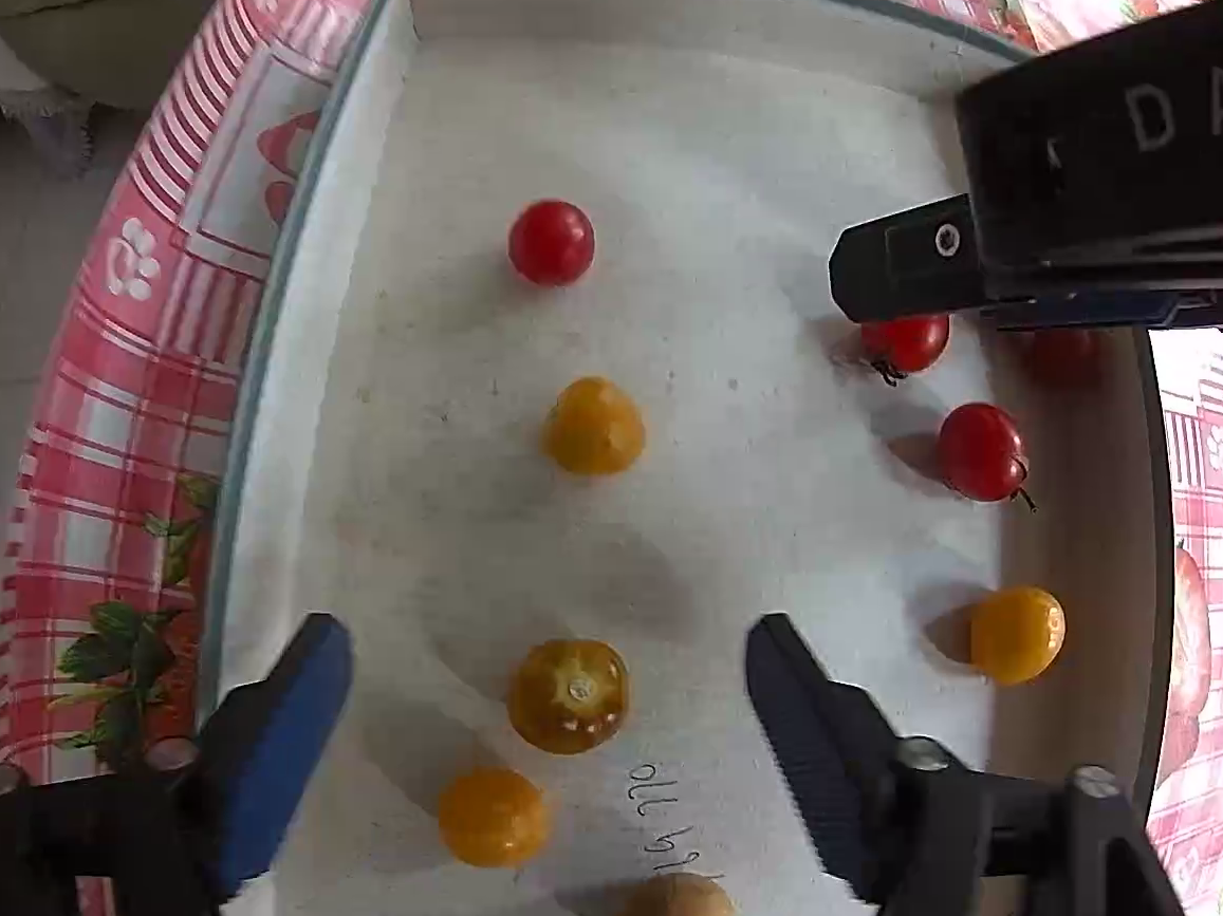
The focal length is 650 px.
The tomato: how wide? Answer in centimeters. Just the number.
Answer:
2.4
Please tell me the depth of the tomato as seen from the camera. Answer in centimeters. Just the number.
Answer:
11.6
